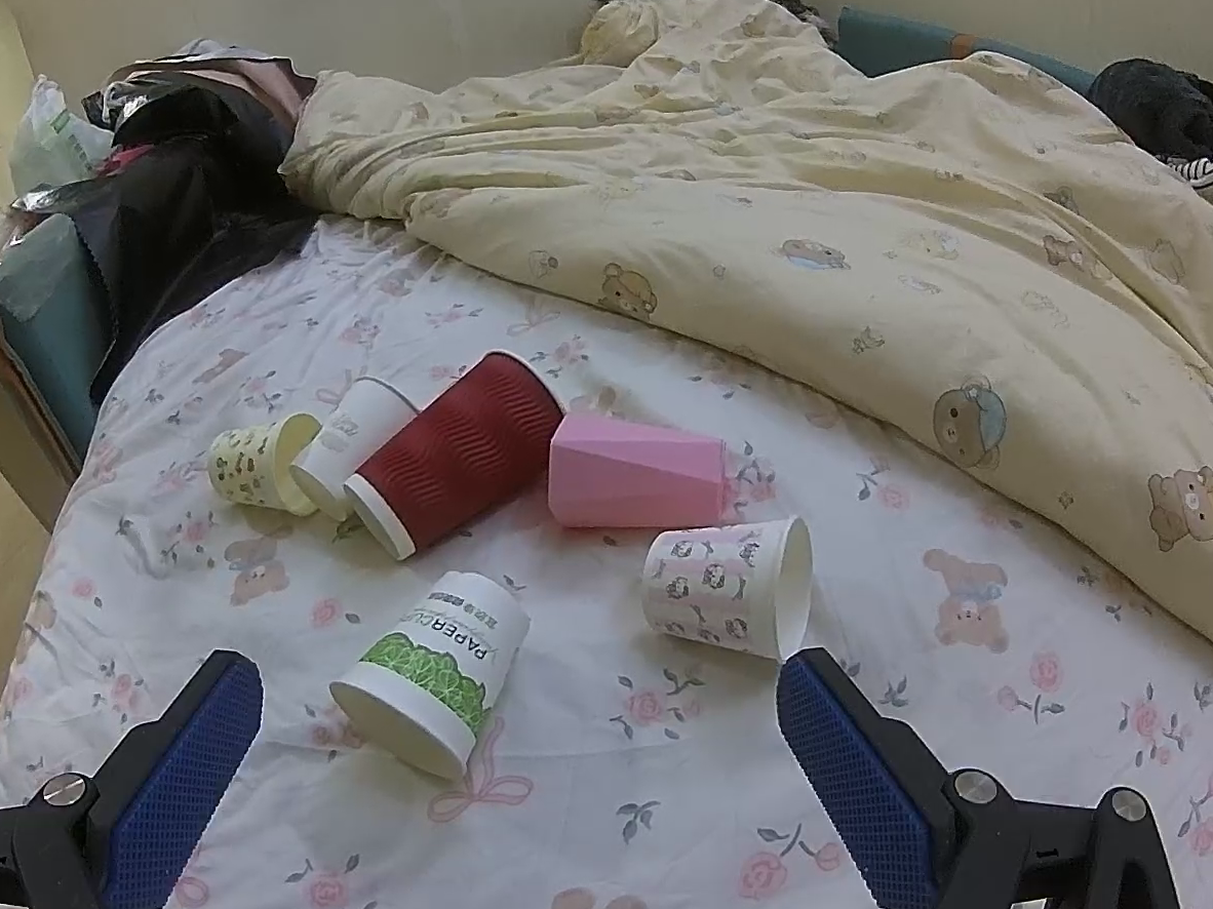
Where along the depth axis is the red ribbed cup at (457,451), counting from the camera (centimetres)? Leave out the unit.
36.7

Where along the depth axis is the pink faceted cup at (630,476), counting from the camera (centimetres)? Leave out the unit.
34.3

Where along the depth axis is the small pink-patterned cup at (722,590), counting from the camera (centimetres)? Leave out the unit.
26.9

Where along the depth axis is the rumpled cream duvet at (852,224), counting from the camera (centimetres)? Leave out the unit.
45.3

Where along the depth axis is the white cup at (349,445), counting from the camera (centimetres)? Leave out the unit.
39.1

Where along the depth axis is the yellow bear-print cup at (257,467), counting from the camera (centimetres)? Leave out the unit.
39.3

